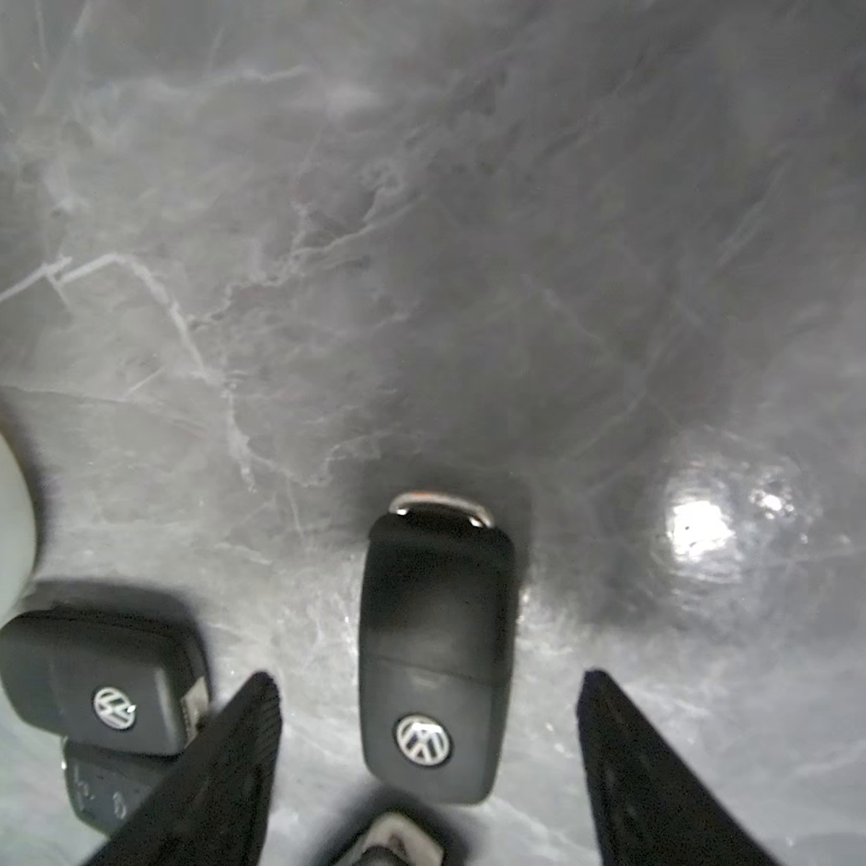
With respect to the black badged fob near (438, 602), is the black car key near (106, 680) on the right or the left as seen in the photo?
left

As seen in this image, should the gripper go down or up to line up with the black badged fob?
up

